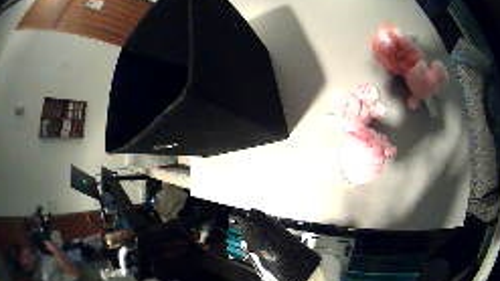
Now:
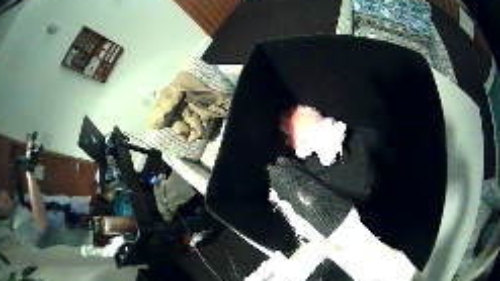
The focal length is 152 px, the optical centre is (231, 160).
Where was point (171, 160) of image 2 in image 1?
[155, 174]
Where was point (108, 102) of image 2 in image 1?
[91, 152]
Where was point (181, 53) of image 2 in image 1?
hidden
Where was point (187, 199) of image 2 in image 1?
[184, 202]
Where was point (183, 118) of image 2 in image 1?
hidden
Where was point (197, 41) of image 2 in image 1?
hidden
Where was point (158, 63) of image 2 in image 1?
hidden
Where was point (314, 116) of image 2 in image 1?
hidden
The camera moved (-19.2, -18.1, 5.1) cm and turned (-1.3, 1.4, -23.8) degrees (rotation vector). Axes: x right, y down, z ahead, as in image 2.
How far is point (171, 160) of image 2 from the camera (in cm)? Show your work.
Match in image 1: (155, 174)
Lens distortion: too large to triangulate
Depth by eye ≈ 101.2 cm
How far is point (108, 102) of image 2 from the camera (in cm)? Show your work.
Match in image 1: (91, 152)
Lens distortion: too large to triangulate
Depth by eye ≈ 162.7 cm
